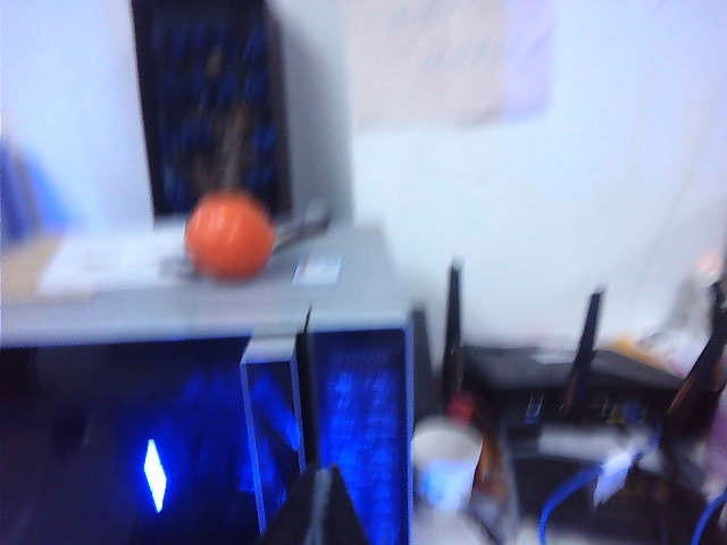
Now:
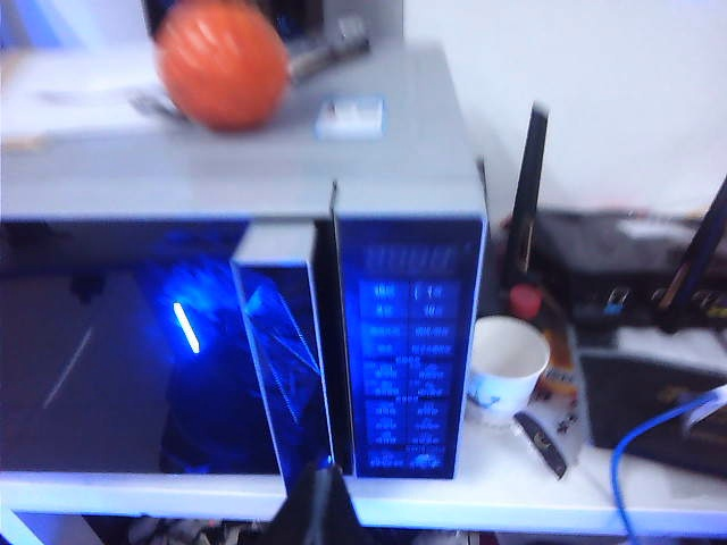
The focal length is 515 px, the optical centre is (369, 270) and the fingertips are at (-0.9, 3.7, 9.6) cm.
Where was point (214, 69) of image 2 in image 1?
[225, 240]
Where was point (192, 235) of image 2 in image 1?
[208, 349]
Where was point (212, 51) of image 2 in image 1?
[225, 229]
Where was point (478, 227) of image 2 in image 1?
[404, 335]
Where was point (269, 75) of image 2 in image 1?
[261, 244]
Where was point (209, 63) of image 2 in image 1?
[222, 236]
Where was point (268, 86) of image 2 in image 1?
[260, 251]
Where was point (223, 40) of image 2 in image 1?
[232, 222]
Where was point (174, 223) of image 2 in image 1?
[196, 340]
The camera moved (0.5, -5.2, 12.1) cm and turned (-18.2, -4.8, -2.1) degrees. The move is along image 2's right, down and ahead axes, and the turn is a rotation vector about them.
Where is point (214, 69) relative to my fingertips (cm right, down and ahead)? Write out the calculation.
Same point in image 1: (225, 240)
Lens distortion: small
With the camera's turn undone = (225, 240) rotated by (18.2, 4.8, 2.1) degrees = (266, 64)
Disparity in x = 266 - 214 = 52 px
Pixels from centre = 266 - 369 = -103 px
Depth = (focal length * move right - pixels from centre * move ahead) / disparity = (515 * 0.5 - (-103) * 12.1) / 52 = (257.5 - (-1246.3)) / 52 = 1503.8 / 52 = 28.9 cm
Right of the camera = (x - centre x) * depth / focal length = (214 - 369) * 28.9 / 515 = -8.7 cm
Down from the camera = (y - centre y) * depth / focal length = (69 - 270) * 28.9 / 515 = -11.3 cm
Offset = (right, down, depth) - fingertips = (-8.7, -11.3, 28.9) - (-0.9, 3.7, 9.6) = (-7.8, -15.0, 19.3) cm
Would the fingertips close on that exact spot? no
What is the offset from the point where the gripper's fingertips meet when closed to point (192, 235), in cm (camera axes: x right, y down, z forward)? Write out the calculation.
Same point in image 1: (208, 349)
Lens distortion: small
With the camera's turn undone = (208, 349) rotated by (18.2, 4.8, 2.1) degrees = (254, 179)
Disparity in x = 254 - 192 = 62 px
Pixels from centre = 254 - 369 = -115 px
Depth = (focal length * move right - pixels from centre * move ahead) / disparity = (515 * 0.5 - (-115) * 12.1) / 62 = (257.5 - (-1391.5)) / 62 = 1649 / 62 = 26.6 cm
Right of the camera = (x - centre x) * depth / focal length = (192 - 369) * 26.6 / 515 = -9.1 cm
Down from the camera = (y - centre y) * depth / focal length = (235 - 270) * 26.6 / 515 = -1.8 cm
Offset = (right, down, depth) - fingertips = (-9.1, -1.8, 26.6) - (-0.9, 3.7, 9.6) = (-8.2, -5.5, 17.0) cm
Would the fingertips close on that exact spot? no
